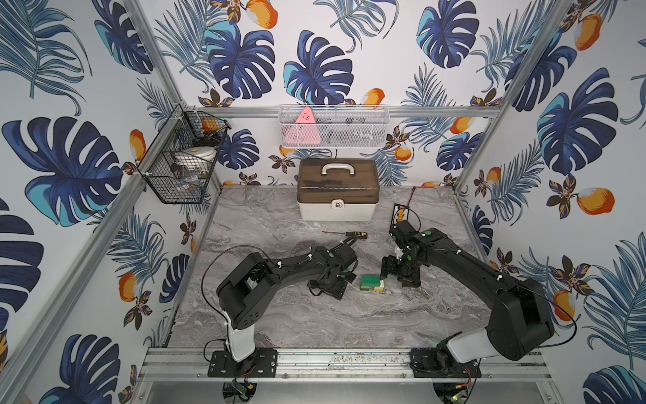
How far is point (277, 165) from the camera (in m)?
1.18
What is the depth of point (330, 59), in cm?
82.2
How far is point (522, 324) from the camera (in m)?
0.43
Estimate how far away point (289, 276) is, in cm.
53.5
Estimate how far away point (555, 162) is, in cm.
73.2
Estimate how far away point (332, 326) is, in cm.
83.2
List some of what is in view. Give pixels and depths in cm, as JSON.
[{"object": "pink triangle sign", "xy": [304, 128], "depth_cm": 94.6}, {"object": "white object in basket", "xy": [201, 155], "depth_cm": 81.7}, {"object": "black wire basket", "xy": [179, 167], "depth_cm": 95.9}, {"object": "white wire shelf basket", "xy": [336, 126], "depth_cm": 95.4}, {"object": "brown lid storage box", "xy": [328, 190], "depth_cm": 94.5}]
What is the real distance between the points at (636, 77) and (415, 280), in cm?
66.9
